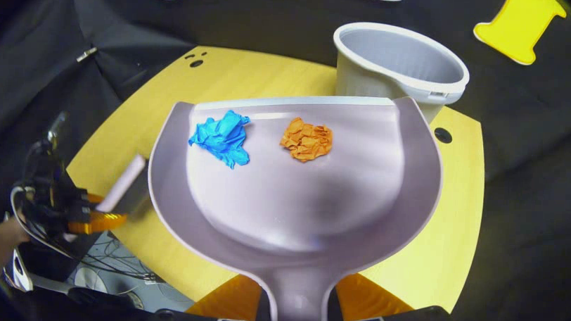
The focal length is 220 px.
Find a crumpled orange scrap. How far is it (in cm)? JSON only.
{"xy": [306, 139], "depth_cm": 16.6}
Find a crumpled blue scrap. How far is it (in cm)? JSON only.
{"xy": [221, 138], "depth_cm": 16.2}
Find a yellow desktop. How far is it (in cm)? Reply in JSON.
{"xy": [457, 203], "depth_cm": 32.7}
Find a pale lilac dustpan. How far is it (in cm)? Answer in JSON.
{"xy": [295, 189], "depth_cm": 15.6}
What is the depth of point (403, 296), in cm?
25.7
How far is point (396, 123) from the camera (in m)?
0.172
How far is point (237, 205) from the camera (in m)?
0.150
